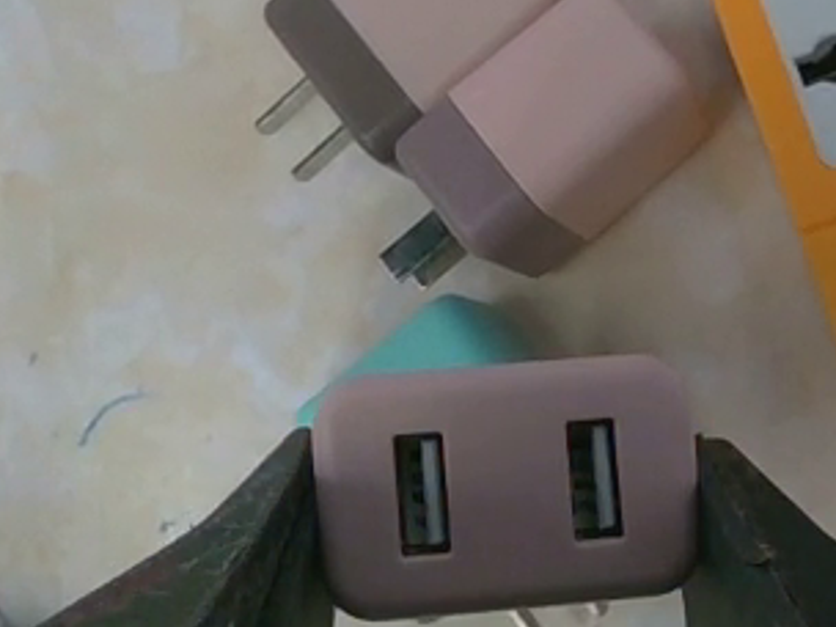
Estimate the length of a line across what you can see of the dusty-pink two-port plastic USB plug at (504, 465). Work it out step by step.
Physical size: about 2.5 cm
Edges: (496, 367), (517, 606)
Size in the image = sqrt((517 - 496)^2 + (606 - 367)^2) = 240 px
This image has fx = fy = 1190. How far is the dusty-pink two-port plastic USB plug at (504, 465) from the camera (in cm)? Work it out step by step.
Depth = focal length * physical size / size in the image = 1190 * 2.5 / 240 = 12.4 cm
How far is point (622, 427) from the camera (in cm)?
12.4
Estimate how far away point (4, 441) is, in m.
0.262
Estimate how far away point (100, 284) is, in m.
0.258
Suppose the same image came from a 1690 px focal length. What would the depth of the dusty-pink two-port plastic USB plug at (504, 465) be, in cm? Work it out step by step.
Depth = focal length * physical size / size in the image = 1690 * 2.5 / 240 = 17.6 cm
